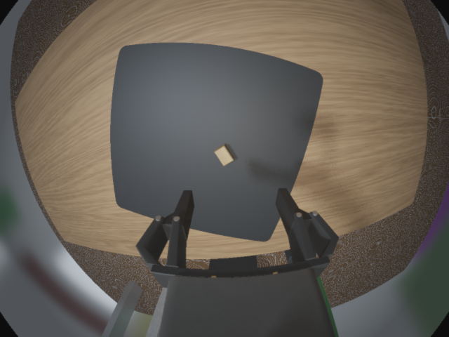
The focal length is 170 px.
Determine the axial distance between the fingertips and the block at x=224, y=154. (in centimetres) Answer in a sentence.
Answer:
The axial distance from the jaws to the block at x=224, y=154 is 14.4 cm.
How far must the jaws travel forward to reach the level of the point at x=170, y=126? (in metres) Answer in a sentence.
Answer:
Looking down the gripper's axis, the fingertips are behind the point at x=170, y=126 by 0.179 m.
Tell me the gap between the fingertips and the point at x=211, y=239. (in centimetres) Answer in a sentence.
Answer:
Measured from the fingertips, the point at x=211, y=239 is 29.0 cm away.
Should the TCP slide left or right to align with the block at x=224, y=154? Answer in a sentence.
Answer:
To center on the block at x=224, y=154, the arm must translate left.
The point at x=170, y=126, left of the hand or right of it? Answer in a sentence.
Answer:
From the hand's current position, the point at x=170, y=126 is to the left.
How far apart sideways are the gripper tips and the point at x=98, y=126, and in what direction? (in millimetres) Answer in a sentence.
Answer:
The left-right offset of the point at x=98, y=126 with respect to the end effector is 313 mm left.
